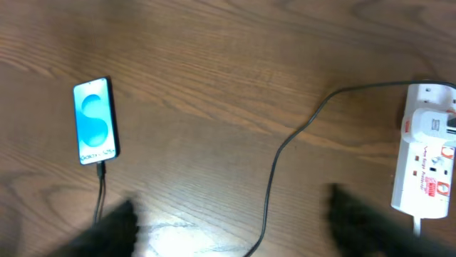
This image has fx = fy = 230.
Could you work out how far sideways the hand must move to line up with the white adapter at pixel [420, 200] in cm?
27.6 centimeters right

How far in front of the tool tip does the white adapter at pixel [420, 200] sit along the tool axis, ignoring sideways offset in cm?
~18.4 centimeters

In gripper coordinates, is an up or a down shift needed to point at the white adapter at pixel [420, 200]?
down

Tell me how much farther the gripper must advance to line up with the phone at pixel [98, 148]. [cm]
~29.1 centimeters

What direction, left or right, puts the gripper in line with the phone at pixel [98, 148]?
left

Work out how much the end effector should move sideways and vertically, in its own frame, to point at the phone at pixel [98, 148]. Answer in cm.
23.3 centimeters left, 13.8 centimeters down

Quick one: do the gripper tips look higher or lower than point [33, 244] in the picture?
higher

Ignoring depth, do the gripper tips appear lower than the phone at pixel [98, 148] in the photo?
yes

